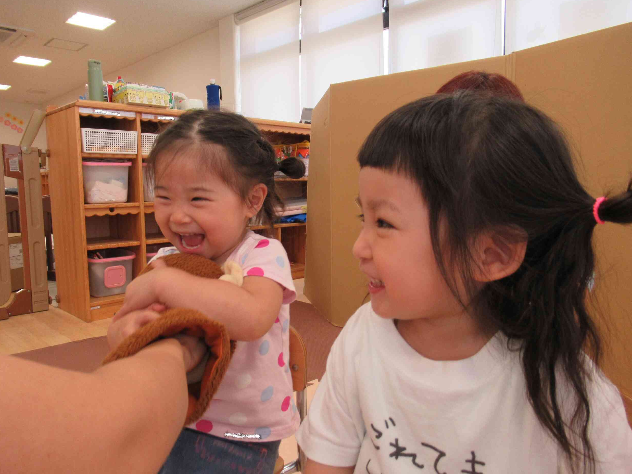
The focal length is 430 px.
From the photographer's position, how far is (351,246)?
202 cm

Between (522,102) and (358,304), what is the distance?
161 centimetres

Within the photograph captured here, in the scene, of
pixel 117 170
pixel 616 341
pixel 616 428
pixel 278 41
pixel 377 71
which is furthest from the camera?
pixel 278 41

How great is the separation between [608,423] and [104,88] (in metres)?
2.72

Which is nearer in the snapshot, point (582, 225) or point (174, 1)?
point (582, 225)

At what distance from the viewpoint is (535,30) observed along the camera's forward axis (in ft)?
9.36

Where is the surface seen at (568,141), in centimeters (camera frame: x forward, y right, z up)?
(49, 29, 11)

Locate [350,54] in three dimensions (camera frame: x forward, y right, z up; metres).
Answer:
(3.93, 0.32, 1.67)

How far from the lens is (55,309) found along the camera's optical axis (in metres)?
2.58

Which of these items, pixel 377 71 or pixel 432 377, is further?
pixel 377 71

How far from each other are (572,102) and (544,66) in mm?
167

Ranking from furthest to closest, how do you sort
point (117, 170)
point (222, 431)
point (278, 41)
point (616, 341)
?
point (278, 41) → point (117, 170) → point (616, 341) → point (222, 431)

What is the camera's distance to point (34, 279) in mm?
2504

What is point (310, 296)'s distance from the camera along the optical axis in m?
2.56

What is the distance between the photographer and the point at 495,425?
18.1 inches

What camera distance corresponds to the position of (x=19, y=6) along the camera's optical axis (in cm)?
420

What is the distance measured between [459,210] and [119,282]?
2409 millimetres

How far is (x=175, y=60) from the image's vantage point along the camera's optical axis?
5.45m

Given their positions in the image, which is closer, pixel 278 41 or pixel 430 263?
pixel 430 263

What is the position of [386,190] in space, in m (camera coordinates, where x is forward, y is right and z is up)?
(0.47, 0.08, 0.05)

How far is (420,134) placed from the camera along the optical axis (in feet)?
1.51

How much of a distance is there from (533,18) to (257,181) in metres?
2.89

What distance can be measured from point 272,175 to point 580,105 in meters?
1.12
